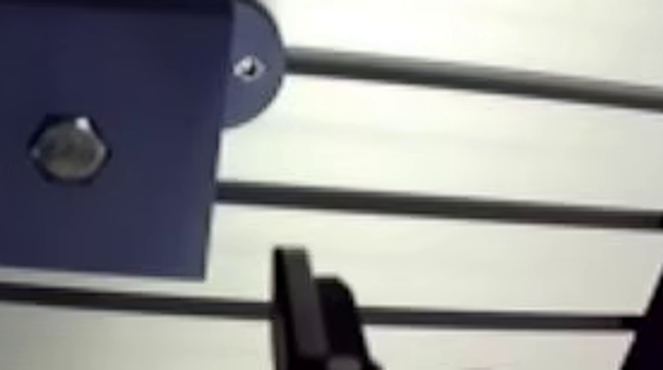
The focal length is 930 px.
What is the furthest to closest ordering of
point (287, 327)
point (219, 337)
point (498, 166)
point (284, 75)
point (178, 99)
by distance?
point (219, 337) → point (498, 166) → point (284, 75) → point (178, 99) → point (287, 327)

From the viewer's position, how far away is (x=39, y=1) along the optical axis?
0.658 ft

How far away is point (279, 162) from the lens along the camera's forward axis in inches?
12.11

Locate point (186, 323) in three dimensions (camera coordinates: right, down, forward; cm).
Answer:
(-5.4, 5.2, 33.8)

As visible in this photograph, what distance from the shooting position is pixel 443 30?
11.47 inches

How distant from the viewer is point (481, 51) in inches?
11.70

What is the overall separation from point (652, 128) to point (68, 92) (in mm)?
212

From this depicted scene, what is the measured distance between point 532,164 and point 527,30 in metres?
0.051

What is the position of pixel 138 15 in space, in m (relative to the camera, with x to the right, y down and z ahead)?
(-0.043, -0.038, 0.203)

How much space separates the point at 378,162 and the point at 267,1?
0.069 m

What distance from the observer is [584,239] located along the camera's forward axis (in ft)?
1.131

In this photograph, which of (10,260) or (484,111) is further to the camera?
(484,111)

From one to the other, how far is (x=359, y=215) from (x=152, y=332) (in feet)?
0.294

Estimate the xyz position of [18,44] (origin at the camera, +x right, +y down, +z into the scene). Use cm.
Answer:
(-7.2, -3.2, 20.2)

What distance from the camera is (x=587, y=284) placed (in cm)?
35.5

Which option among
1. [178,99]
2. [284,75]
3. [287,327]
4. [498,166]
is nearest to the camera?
[287,327]

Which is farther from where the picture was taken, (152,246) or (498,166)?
(498,166)

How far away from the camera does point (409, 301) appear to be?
1.137 feet

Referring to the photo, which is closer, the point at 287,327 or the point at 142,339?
the point at 287,327

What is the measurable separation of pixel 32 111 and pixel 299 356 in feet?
0.369

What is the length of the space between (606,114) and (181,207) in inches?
6.47

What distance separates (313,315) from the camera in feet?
0.461

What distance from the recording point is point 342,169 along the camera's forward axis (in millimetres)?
312
